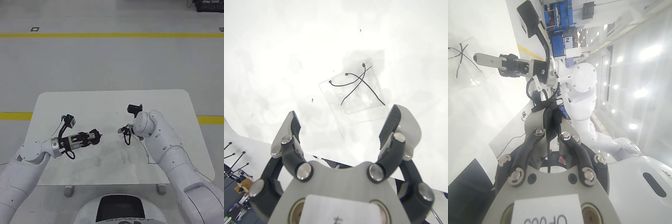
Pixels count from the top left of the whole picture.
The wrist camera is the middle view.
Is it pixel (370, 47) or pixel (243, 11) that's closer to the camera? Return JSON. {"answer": "pixel (370, 47)"}
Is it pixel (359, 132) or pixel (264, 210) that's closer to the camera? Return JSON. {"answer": "pixel (264, 210)"}
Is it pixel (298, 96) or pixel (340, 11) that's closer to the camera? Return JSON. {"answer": "pixel (340, 11)"}
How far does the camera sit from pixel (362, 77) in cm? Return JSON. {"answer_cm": 16.7}
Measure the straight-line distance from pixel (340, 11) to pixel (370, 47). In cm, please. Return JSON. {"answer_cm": 7.1}
